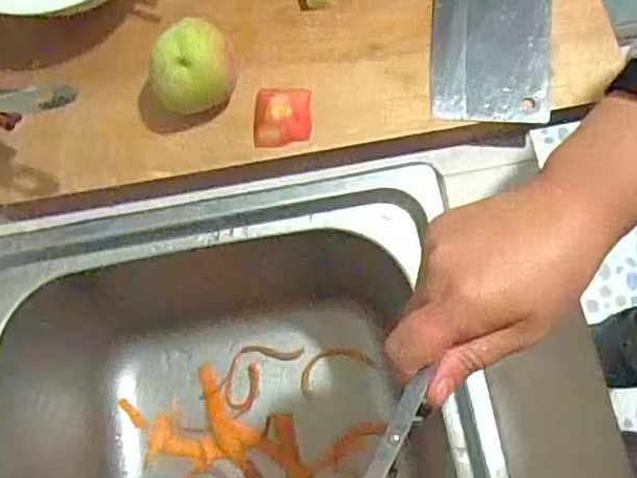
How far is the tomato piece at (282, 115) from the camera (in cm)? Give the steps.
Edges: (277, 88), (277, 149)
True size ≈ 4.3 cm
Size in pixels = 149 - 88 = 61 px
Focal length ≈ 630 px
Depth = focal length · true size / size in pixels = 630 · 4.3 / 61 = 44.4 cm
